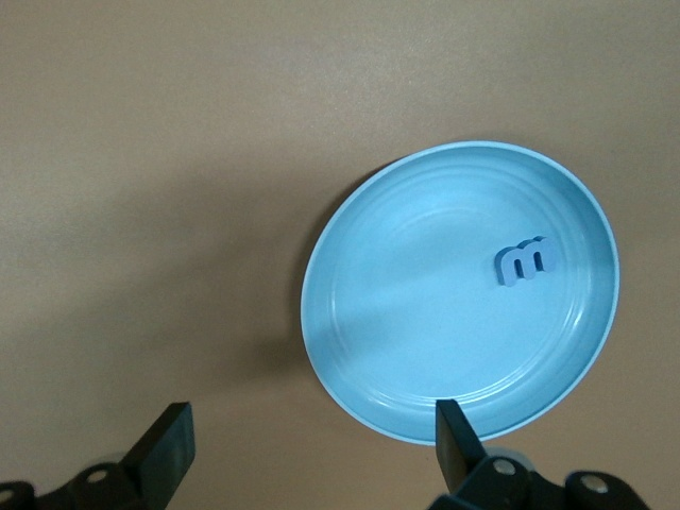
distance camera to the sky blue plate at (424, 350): 276 millimeters.
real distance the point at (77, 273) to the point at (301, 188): 147 millimeters.
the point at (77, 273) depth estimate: 249 millimeters.
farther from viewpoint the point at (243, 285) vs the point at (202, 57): The point at (243, 285).
